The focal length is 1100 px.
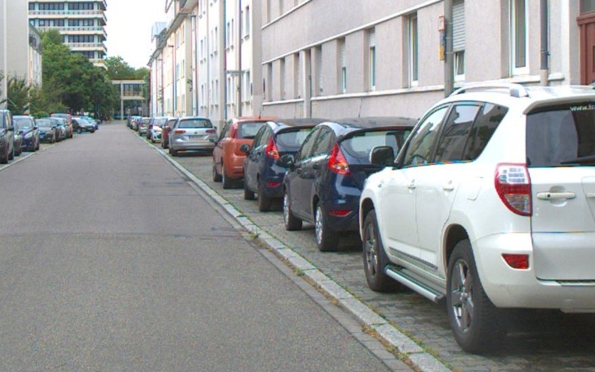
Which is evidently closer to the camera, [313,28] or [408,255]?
[408,255]

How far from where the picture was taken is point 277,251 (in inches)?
513

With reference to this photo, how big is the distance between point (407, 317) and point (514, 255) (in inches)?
81.9

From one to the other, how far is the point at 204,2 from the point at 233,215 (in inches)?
2348

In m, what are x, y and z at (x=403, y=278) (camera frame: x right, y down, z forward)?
(0.85, 0.71, 9.08)

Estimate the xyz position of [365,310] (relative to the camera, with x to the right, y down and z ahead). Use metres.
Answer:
(0.54, 0.94, 8.88)

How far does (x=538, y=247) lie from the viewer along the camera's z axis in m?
6.75

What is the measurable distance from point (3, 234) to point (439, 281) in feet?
25.8

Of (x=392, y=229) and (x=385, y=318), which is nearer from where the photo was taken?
(x=385, y=318)

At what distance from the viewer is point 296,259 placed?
39.5ft

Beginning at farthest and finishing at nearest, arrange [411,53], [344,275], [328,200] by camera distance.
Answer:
[411,53] → [328,200] → [344,275]

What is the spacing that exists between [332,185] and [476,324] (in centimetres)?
519

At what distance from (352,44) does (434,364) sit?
22.4m

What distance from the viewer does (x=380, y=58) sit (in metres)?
25.9

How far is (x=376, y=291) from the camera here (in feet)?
32.4

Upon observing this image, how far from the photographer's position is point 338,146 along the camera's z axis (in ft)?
41.6

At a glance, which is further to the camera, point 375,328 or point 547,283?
point 375,328

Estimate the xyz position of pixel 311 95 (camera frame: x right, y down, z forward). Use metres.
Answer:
(0.48, -2.84, 36.20)

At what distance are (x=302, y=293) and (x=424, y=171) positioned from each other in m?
1.97

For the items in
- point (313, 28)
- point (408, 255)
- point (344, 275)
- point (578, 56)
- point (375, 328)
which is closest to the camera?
point (375, 328)

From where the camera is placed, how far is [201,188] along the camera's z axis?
954 inches

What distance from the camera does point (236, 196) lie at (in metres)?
21.1

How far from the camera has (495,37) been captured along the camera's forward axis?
18.2m
